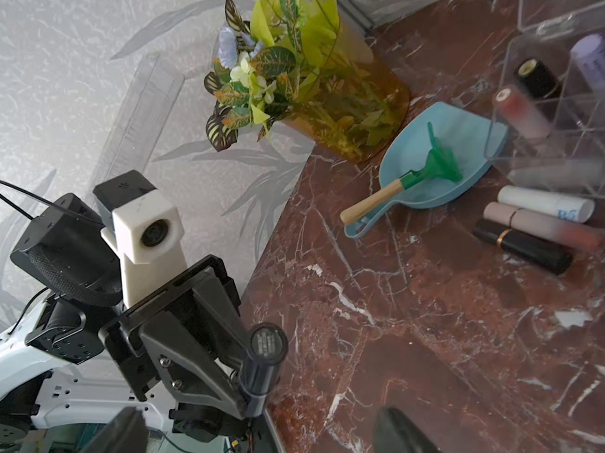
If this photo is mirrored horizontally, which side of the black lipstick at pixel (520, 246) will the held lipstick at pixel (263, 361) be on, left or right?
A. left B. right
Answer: B.
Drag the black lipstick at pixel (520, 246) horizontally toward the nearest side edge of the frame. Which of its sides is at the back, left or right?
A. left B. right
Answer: A.
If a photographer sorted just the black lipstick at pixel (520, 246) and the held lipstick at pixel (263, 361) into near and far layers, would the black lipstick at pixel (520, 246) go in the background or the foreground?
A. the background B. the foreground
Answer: A.
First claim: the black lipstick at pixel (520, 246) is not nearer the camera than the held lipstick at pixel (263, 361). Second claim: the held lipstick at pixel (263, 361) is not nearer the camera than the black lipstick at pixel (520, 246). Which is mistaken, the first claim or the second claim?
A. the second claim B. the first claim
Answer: A.
